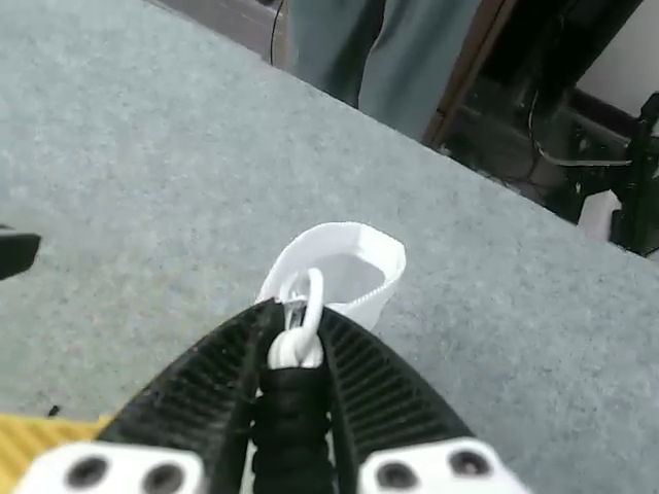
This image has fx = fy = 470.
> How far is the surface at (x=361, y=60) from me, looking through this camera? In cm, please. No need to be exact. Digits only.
94
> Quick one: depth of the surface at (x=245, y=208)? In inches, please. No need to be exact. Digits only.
17
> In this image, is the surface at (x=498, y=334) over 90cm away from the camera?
No.
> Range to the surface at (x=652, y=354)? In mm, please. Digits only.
404
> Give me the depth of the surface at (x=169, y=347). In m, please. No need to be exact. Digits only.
0.35
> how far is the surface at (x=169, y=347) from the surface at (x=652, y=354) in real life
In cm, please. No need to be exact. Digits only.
40
